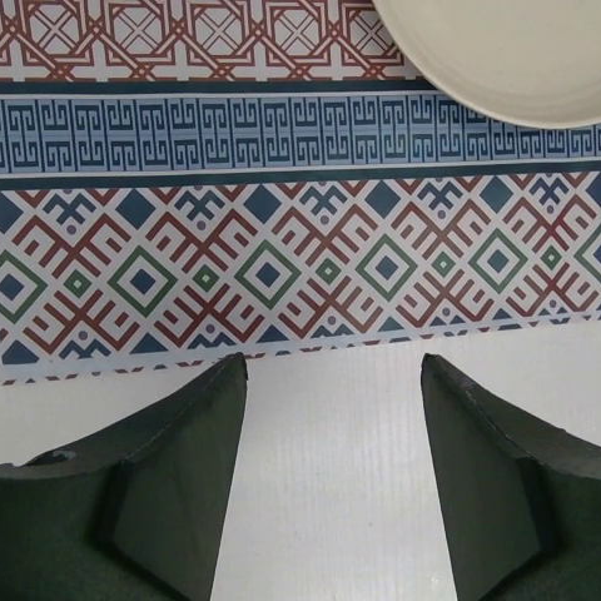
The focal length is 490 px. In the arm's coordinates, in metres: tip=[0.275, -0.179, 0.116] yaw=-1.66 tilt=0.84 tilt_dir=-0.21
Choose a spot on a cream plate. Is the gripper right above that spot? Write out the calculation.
Cream plate: at (537, 63)
Spot straight below the gripper: (308, 329)
Offset right in the picture ~ 0.122 m
Offset up in the picture ~ 0.139 m
Picture right, in the arm's axes = (cos(yaw), sin(yaw)) = (cos(-1.66), sin(-1.66)) = (-0.089, -0.996)
Picture up, in the arm's axes = (-sin(yaw), cos(yaw)) = (0.996, -0.089)
Move = offset right * picture right + offset up * picture up = 0.122 * (-0.089, -0.996) + 0.139 * (0.996, -0.089) = (0.128, -0.134) m
Target = tip + move = (0.275, -0.179) + (0.128, -0.134) = (0.403, -0.313) m
Distance to move = sqrt(0.128**2 + (-0.134)**2) = 0.185 m
Lined up (within 0.02 m)? 0.185 >= 0.02, so no
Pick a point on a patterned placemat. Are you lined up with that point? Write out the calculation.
Patterned placemat: at (217, 178)
Spot straight below the gripper: (308, 329)
Offset right in the picture ~ -0.045 m
Offset up in the picture ~ 0.076 m
Picture right, in the arm's axes = (cos(yaw), sin(yaw)) = (cos(-1.66), sin(-1.66)) = (-0.089, -0.996)
Picture up, in the arm's axes = (-sin(yaw), cos(yaw)) = (0.996, -0.089)
Move = offset right * picture right + offset up * picture up = -0.045 * (-0.089, -0.996) + 0.076 * (0.996, -0.089) = (0.080, 0.038) m
Target = tip + move = (0.275, -0.179) + (0.080, 0.038) = (0.355, -0.141) m
Distance to move = sqrt(0.080**2 + 0.038**2) = 0.089 m
Lined up (within 0.02 m)? 0.089 >= 0.02, so no
